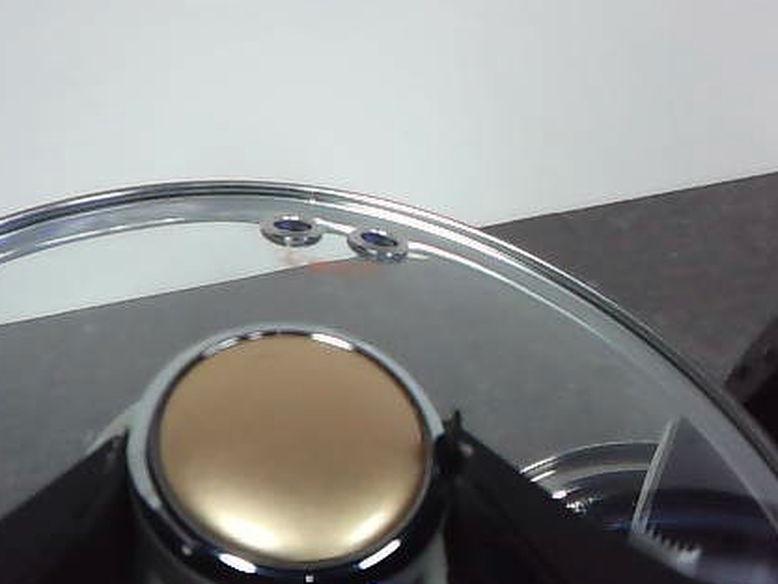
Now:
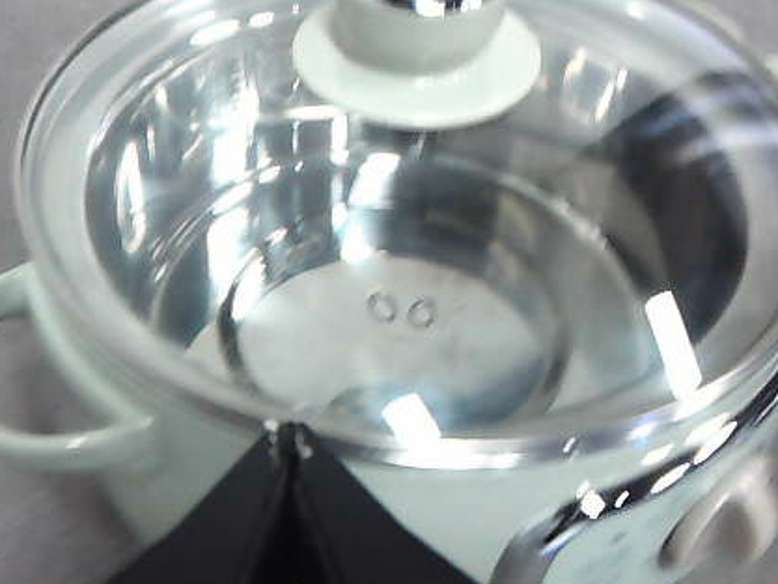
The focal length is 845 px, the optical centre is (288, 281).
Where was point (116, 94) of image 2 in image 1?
hidden
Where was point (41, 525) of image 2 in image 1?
out of view
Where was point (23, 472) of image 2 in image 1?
out of view
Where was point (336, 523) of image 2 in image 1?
on the gripper
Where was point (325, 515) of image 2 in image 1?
on the gripper
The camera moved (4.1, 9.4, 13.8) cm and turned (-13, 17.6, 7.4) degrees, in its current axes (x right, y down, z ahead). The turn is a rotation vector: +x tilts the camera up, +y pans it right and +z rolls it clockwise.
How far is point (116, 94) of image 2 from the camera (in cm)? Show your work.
In image 1: hidden, so can't triangulate
Depth by eye ~ 30.8 cm
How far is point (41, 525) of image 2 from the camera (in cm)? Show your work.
In image 1: out of view, so can't triangulate
Depth by eye ~ 32.9 cm
